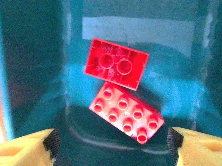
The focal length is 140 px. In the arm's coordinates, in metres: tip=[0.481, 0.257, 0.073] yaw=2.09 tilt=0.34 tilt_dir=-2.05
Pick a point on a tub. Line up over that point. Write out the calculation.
Tub: pixel (38, 86)
Where the gripper would land: (119, 116)
Error right in the image ≈ -0.066 m
Error up in the image ≈ 0.030 m
Image right, in the arm's axes = (cos(yaw), sin(yaw)) = (cos(2.09), sin(2.09)) = (-0.496, 0.868)
Image up, in the arm's axes = (-sin(yaw), cos(yaw)) = (-0.868, -0.496)
Move = error right * image right + error up * image up = -0.066 * (-0.496, 0.868) + 0.030 * (-0.868, -0.496) = (0.007, -0.072) m
New position = tip + move = (0.481, 0.257) + (0.007, -0.072) = (0.488, 0.185) m
Distance to move = sqrt(0.007^2 + (-0.072)^2) = 0.072 m
Lined up already (within 0.02 m)? 0.072 >= 0.02, so no
